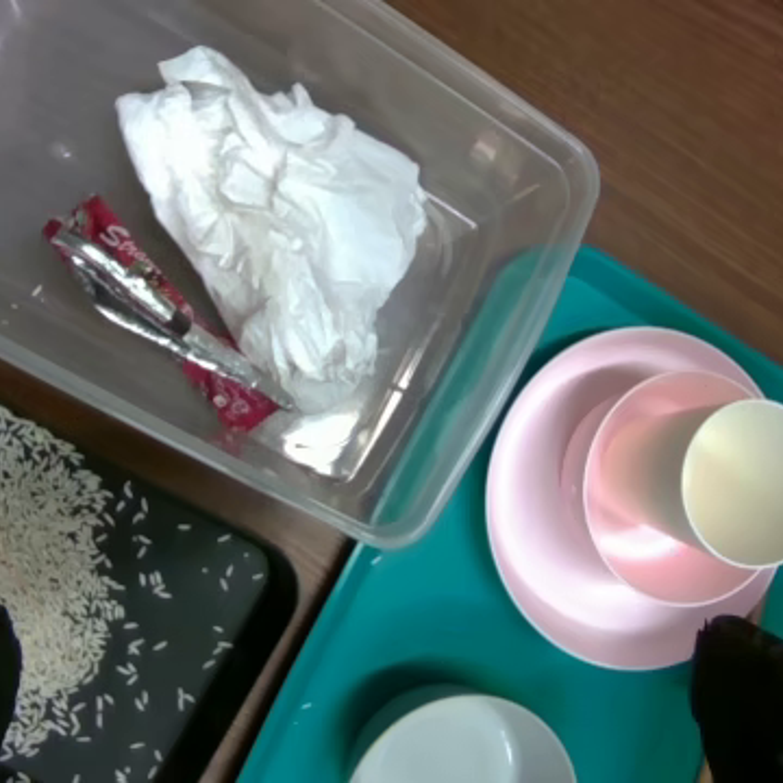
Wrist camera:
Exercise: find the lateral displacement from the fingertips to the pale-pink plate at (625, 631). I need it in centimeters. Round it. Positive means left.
-15
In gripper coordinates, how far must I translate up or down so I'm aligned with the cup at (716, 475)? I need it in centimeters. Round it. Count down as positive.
10
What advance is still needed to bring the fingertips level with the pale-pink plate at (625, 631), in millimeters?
226
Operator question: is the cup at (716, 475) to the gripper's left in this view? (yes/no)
no
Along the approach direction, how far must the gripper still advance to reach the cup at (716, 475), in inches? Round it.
8
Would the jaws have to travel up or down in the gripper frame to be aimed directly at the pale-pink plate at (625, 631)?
down
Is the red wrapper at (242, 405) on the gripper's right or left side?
left
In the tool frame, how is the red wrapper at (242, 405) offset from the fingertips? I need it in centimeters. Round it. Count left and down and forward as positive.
6, 8, 23
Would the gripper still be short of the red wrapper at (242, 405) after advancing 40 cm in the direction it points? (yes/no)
no
